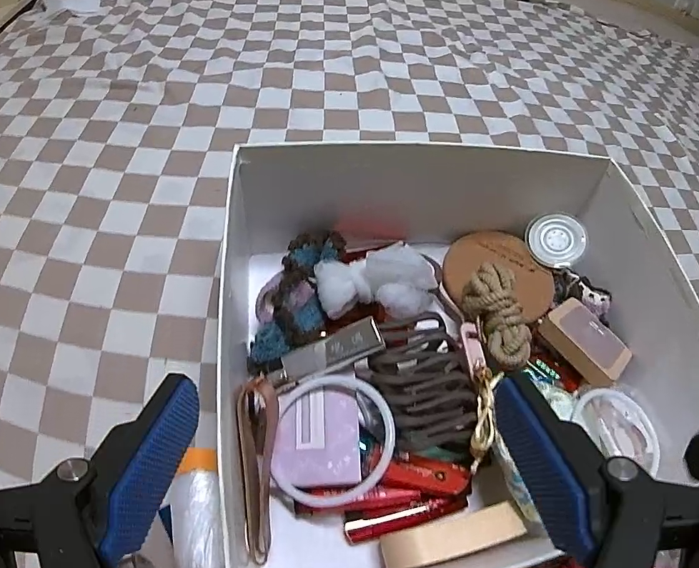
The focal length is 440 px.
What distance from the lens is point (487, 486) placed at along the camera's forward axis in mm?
268

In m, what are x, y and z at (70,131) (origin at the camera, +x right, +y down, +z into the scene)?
(-0.319, -0.170, 0.406)

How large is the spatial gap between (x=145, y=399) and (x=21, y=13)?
824 mm

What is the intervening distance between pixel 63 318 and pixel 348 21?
23.60 inches

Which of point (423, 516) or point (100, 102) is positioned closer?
point (423, 516)

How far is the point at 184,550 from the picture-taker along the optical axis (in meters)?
0.187

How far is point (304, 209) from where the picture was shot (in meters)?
0.323

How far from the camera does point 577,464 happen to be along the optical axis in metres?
0.076

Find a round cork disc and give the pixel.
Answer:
[500, 253]

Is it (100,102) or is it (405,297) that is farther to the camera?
(100,102)

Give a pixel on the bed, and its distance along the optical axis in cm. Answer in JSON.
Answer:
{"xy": [62, 173], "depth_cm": 37.5}

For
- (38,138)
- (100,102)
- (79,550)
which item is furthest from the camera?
(100,102)

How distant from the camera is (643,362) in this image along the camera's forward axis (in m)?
0.292

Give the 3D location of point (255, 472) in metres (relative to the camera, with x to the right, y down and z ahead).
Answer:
(-0.051, 0.103, 0.220)

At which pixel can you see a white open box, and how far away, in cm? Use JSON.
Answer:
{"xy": [419, 188], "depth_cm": 32.2}

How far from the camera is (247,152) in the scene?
275 millimetres

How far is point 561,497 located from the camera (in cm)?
7.4

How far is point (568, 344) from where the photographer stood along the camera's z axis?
0.957 ft

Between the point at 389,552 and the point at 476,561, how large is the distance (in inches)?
2.05

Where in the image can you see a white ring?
(334, 438)

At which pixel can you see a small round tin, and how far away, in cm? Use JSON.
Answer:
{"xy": [557, 238], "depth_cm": 35.2}

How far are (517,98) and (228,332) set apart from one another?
1.710 ft
